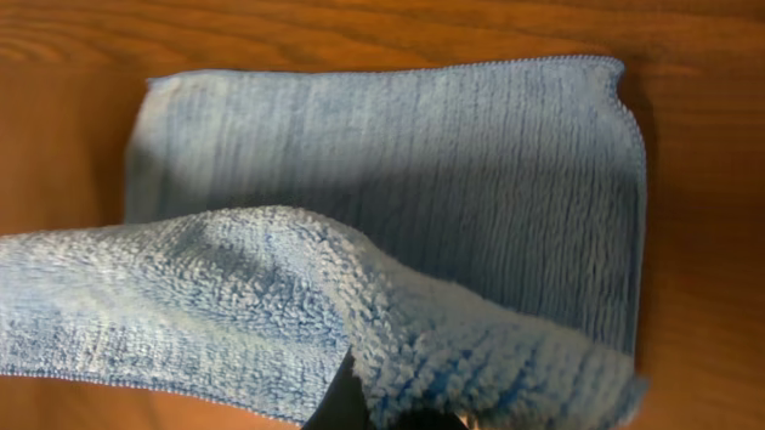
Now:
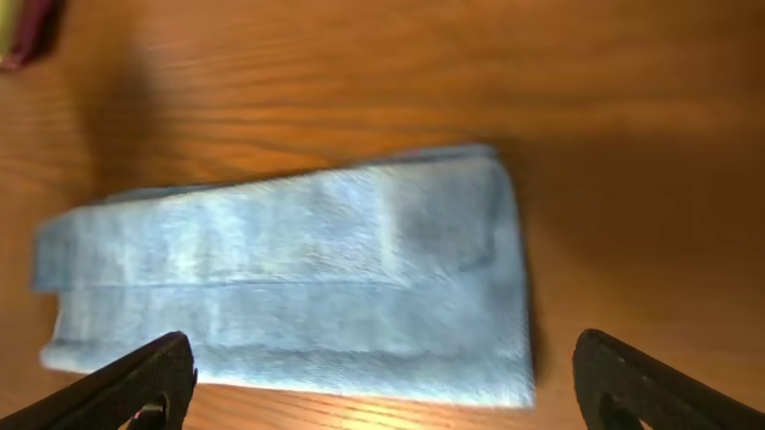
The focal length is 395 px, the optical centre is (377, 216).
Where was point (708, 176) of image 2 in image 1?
out of view
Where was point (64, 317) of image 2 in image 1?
[124, 194]
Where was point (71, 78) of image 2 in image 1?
out of view
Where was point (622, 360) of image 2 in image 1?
on the gripper
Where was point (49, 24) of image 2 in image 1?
out of view
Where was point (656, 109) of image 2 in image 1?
out of view
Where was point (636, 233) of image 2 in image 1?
out of view
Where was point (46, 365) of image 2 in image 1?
hidden
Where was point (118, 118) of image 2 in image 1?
out of view
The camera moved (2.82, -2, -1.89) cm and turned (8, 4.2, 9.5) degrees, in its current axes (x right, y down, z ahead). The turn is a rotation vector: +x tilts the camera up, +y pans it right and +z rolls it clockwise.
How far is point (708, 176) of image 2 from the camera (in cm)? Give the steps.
Match in image 1: out of view, so can't triangulate
Depth ~ 15.8 cm
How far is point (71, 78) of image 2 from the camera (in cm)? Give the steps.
Match in image 1: out of view, so can't triangulate
Depth ~ 33.6 cm
